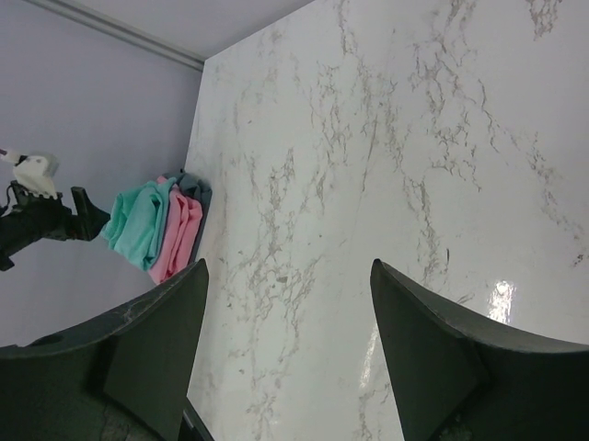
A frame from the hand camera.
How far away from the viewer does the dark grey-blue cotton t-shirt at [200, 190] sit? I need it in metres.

I'd say 0.711m.

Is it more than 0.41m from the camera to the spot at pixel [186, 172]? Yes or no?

yes

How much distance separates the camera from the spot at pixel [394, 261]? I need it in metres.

Looks like 0.351m.

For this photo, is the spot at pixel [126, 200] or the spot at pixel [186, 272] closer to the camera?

The spot at pixel [186, 272], I think.

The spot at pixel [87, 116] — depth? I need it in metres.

Somewhere near 0.781m.

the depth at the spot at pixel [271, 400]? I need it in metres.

Its depth is about 0.477m.

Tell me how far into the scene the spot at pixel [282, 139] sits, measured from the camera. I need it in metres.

0.539m or so.

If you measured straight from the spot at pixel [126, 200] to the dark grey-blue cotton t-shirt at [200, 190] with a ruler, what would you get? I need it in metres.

It's about 0.187m.

